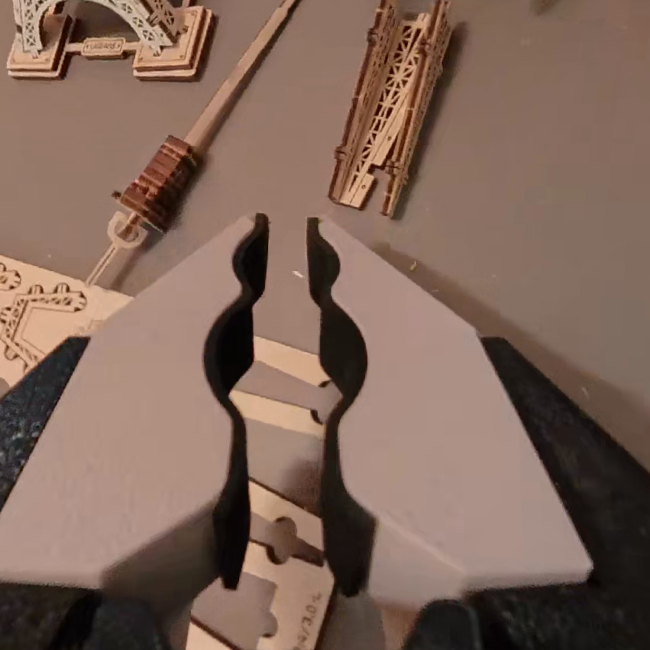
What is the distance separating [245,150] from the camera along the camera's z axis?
0.621 ft

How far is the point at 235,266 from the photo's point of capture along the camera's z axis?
0.11m

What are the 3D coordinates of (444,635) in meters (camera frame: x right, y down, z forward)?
(0.011, 0.029, 0.061)

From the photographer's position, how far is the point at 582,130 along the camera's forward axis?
0.528ft

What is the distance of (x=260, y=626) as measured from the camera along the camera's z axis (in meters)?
0.16

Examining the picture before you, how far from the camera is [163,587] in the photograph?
0.226 feet

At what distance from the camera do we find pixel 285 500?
16.3cm

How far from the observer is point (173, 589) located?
7.1 centimetres

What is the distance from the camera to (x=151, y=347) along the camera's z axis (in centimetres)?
9.4

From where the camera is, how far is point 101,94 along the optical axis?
0.689 feet
